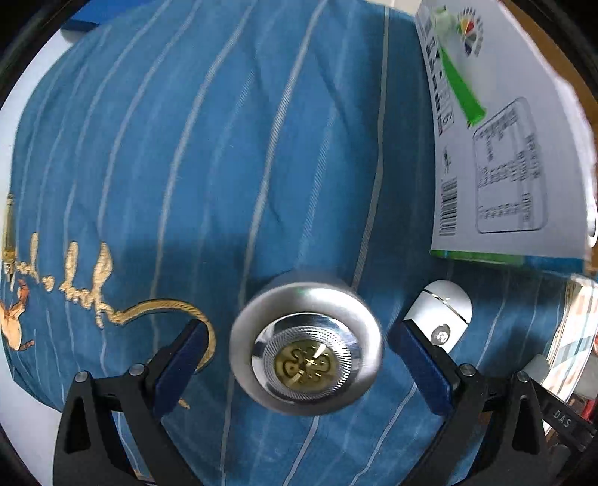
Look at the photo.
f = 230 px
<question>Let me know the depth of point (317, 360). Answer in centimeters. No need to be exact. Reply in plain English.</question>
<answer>The z-distance from the camera to point (317, 360) is 10 centimeters.</answer>
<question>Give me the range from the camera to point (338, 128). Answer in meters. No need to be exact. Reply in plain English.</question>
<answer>The camera sees point (338, 128) at a depth of 0.14 meters.</answer>
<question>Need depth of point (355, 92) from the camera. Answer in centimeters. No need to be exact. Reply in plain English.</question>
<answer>Along the camera's viewing axis, point (355, 92) is 14 centimeters out.</answer>
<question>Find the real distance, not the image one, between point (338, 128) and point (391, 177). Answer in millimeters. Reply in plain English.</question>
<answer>A straight line from point (338, 128) to point (391, 177) would be 49 millimeters long.</answer>
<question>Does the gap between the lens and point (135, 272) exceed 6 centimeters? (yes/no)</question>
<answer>yes</answer>
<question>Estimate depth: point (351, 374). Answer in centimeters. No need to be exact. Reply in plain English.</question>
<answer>The z-distance from the camera to point (351, 374) is 10 centimeters.</answer>
